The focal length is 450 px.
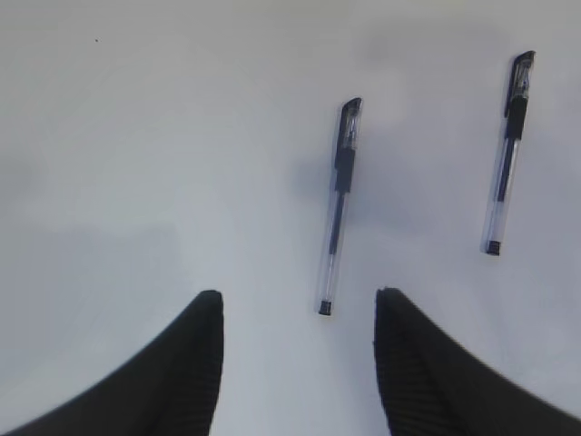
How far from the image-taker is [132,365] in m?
0.082

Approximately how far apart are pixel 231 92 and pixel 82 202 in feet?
0.421

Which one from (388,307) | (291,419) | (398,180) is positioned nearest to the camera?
(388,307)

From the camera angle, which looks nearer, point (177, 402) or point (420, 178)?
point (177, 402)

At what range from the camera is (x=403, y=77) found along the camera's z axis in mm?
327

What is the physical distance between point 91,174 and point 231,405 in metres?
0.180

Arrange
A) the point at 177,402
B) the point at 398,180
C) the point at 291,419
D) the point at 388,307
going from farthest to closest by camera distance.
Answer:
1. the point at 398,180
2. the point at 291,419
3. the point at 388,307
4. the point at 177,402

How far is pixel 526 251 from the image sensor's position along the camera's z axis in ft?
0.998

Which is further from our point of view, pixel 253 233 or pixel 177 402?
pixel 253 233

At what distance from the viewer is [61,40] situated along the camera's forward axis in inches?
12.92

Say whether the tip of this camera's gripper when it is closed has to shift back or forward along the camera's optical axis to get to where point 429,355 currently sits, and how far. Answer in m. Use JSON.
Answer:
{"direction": "back", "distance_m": 0.036}

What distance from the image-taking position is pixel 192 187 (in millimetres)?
309

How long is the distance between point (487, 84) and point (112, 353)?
318 mm

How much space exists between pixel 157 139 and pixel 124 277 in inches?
3.82

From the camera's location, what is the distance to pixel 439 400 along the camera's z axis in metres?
0.073

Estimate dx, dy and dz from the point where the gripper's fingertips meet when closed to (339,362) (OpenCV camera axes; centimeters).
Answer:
(2.9, 7.1, 16.8)

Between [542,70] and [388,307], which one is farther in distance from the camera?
[542,70]

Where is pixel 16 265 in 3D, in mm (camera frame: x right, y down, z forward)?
(-181, 41, 297)

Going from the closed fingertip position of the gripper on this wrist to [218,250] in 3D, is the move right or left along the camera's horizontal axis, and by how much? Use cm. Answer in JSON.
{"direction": "left", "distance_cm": 5.1}

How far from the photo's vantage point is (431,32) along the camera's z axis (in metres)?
0.334

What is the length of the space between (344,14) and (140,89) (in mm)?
160

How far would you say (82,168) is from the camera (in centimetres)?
31.0

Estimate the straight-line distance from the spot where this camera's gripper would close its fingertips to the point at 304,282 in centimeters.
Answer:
17.9

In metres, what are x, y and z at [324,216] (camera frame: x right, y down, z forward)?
(0.023, 0.009, 0.307)

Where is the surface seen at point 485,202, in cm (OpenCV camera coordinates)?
(13.4, -0.1, 31.0)

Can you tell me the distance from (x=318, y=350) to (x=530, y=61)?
0.827ft

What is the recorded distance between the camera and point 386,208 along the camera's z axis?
0.308m
